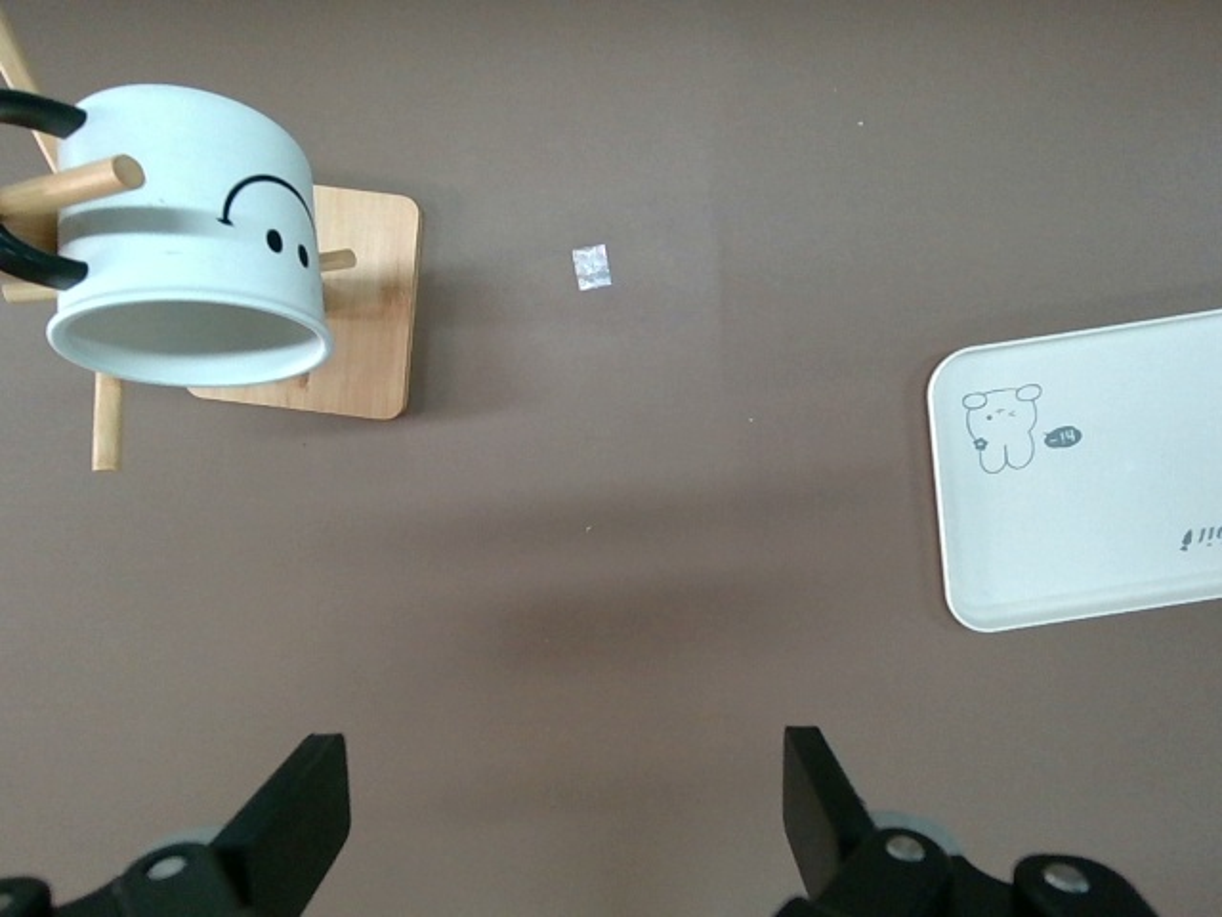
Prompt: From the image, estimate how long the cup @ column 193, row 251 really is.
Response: Approx. 124 mm

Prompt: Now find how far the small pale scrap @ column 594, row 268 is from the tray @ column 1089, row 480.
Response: Approx. 407 mm

